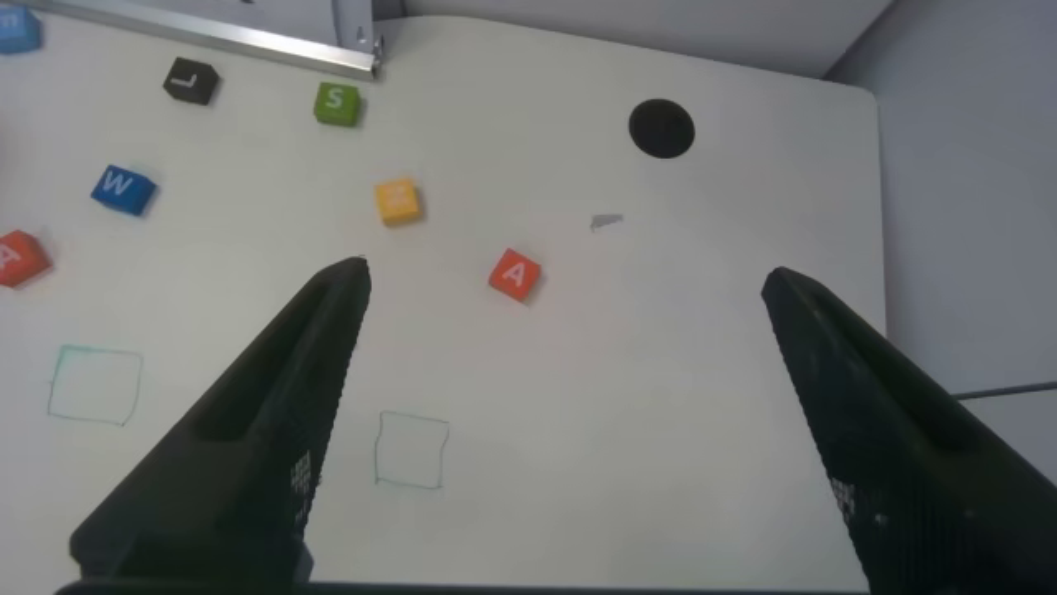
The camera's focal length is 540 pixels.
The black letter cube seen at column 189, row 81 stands two centimetres high.
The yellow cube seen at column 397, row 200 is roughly three centimetres across.
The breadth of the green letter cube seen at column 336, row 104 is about three centimetres.
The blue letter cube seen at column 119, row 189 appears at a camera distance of forty centimetres.
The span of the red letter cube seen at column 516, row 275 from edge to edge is three centimetres.
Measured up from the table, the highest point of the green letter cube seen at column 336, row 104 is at two centimetres.
